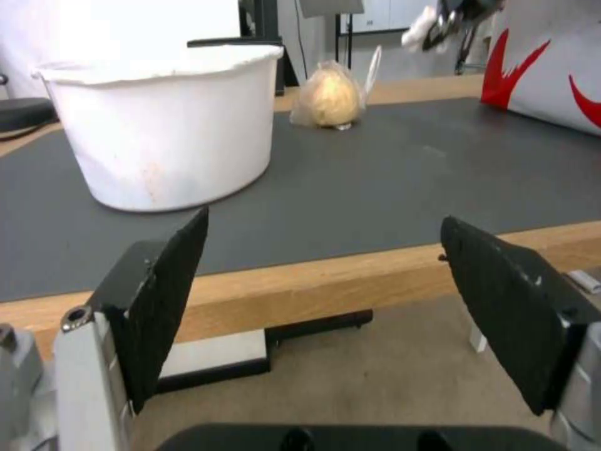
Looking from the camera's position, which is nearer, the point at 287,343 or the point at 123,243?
the point at 123,243

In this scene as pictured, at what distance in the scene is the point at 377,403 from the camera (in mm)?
1022

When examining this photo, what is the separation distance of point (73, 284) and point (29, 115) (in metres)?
0.52

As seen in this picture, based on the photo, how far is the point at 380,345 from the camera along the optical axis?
1.20 m

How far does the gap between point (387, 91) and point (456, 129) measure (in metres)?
0.29

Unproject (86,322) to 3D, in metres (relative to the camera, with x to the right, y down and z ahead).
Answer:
(-0.053, 0.018, 0.075)

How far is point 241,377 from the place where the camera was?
3.640 ft

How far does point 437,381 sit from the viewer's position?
1.08m

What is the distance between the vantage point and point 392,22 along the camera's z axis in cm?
273.9

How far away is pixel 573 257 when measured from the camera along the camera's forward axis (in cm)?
23.7

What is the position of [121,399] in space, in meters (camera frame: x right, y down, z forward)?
(-0.046, 0.034, 0.078)

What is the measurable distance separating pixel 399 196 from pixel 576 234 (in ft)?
0.44

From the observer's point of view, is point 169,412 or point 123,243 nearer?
point 123,243

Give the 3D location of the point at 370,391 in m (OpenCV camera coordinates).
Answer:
(0.243, 0.428, 1.052)

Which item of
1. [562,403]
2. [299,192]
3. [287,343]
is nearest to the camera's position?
[562,403]

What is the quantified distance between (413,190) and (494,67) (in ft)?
1.03

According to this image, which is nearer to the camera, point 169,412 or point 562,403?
point 562,403

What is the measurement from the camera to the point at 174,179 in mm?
259

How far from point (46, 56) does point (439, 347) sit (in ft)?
4.54

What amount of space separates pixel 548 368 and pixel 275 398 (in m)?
1.06

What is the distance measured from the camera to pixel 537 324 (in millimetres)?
81

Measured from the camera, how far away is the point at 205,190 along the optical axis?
0.28 meters

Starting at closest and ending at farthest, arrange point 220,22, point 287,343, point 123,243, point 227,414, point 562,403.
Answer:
point 562,403
point 123,243
point 220,22
point 227,414
point 287,343
